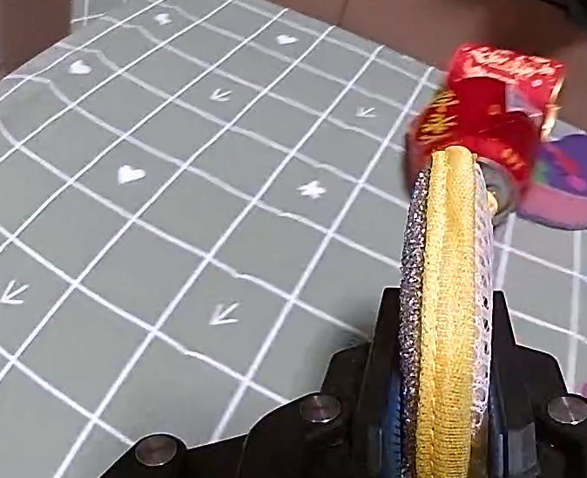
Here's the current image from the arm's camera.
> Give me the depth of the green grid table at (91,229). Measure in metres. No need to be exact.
0.26 meters.
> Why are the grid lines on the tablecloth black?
The grid lines are actually white, not black.
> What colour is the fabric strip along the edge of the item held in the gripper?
Golden yellow
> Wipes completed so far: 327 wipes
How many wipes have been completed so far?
So far, 327 wipes have been completed.
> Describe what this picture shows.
A black gripper holds a sponge-like item with a yellow edge above a grid-patterned cloth, with a red can and other items nearby.
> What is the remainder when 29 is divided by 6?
The remainder is 5.
